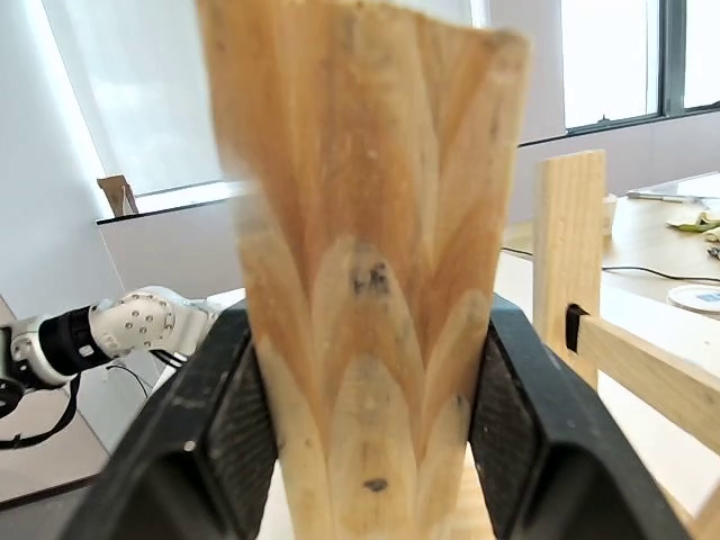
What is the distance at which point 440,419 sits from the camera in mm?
69

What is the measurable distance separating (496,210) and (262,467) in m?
0.06

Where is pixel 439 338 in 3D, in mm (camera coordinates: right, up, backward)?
(13, -11, -62)

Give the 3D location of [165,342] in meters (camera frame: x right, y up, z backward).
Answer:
(-0.194, -0.060, -0.328)

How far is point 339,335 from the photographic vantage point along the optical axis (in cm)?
5.9

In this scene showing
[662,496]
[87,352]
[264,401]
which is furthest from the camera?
[87,352]

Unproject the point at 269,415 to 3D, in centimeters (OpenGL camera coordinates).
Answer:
(-1.9, -2.7, -6.7)

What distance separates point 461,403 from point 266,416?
0.128ft

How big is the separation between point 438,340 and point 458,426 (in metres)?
0.02

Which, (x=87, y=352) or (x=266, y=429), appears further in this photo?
(x=87, y=352)

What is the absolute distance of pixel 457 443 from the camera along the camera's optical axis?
0.07 meters

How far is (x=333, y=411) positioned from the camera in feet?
0.21

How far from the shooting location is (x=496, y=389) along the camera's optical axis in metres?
0.06

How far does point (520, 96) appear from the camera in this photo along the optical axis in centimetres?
5.6

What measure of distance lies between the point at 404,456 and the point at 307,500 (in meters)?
0.02

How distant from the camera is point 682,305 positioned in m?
0.43

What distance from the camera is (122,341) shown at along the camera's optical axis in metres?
0.33

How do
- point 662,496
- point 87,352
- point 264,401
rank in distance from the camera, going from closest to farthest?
point 662,496, point 264,401, point 87,352

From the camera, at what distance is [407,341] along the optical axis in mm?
61

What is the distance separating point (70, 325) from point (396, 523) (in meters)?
0.38

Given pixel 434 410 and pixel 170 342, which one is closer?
pixel 434 410

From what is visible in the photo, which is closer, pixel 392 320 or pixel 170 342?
pixel 392 320

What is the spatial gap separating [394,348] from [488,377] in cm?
1.9
